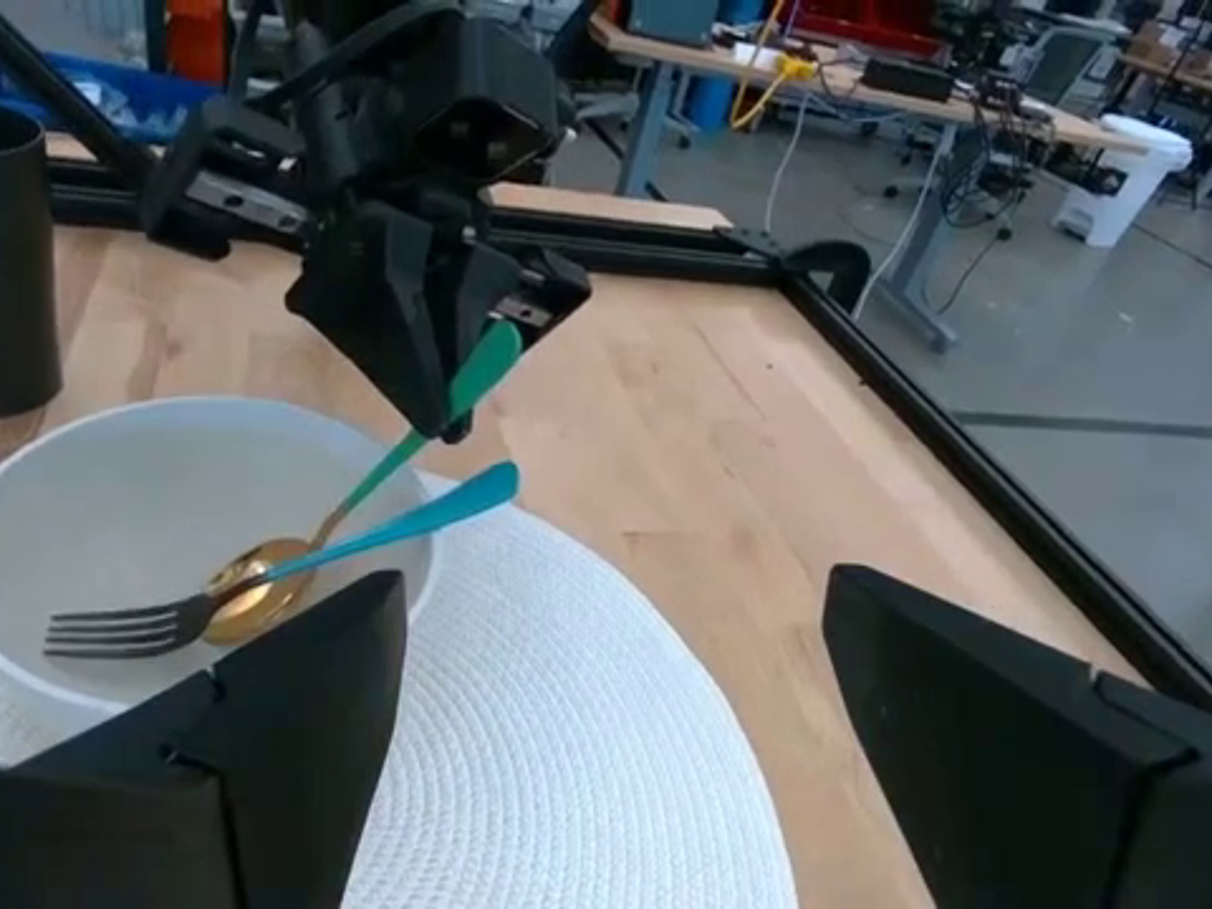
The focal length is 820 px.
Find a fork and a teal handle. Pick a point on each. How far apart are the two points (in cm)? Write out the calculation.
Fork: pixel (117, 632), depth ≈ 29.0 cm
Teal handle: pixel (488, 488), depth ≈ 28.0 cm
Gap in the image plane ≈ 14.3 cm
Depth gap = 29.0 − 28.0 = 1.0 cm
Distance = √(gap in the image plane² + depth gap²) = √(14.3² + 1.0²) = 14.3 cm
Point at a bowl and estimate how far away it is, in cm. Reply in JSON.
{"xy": [117, 508], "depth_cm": 30.7}
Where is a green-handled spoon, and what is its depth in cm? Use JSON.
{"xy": [258, 607], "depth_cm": 29.2}
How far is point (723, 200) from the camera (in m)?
3.44
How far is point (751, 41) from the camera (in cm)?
226.8
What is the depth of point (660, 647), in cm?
35.8
